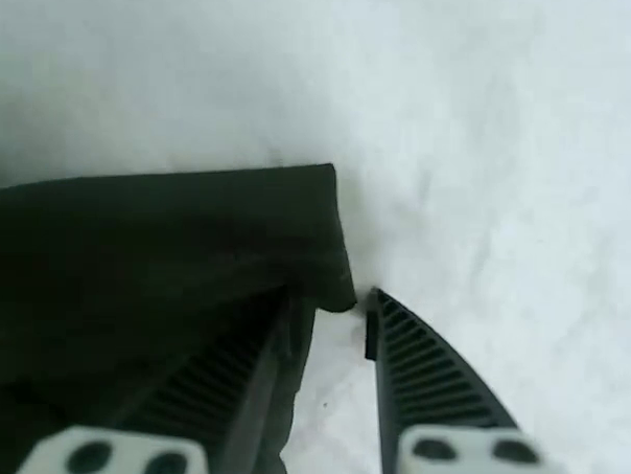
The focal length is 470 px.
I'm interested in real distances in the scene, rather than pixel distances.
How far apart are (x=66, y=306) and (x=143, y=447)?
7.0 centimetres

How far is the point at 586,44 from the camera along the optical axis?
0.329 feet

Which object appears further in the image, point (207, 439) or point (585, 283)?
point (585, 283)

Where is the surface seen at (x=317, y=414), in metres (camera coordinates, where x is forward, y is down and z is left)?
(0.143, 0.054, -0.001)

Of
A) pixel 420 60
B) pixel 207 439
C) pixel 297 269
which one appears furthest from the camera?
pixel 297 269

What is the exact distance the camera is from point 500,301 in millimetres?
124

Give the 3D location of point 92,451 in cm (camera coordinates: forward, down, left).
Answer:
(7.4, 3.3, 3.4)

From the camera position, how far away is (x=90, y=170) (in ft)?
0.390

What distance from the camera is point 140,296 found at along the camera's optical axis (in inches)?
5.06

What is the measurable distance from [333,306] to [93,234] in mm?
65

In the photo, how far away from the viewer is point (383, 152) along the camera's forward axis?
0.112 meters

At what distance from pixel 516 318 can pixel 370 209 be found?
0.050 m

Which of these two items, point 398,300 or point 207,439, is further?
point 398,300

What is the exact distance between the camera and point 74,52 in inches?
4.29

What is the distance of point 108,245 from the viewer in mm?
124

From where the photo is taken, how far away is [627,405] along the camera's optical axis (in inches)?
5.25

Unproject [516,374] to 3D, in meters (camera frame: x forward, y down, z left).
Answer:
(0.131, 0.038, -0.056)

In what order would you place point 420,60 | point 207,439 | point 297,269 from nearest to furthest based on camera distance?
point 207,439, point 420,60, point 297,269

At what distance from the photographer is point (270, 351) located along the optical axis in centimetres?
11.2

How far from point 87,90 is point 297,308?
74mm

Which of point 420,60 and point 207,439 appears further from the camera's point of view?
point 420,60

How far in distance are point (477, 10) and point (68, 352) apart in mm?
135

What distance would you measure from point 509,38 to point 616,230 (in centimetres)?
5.5
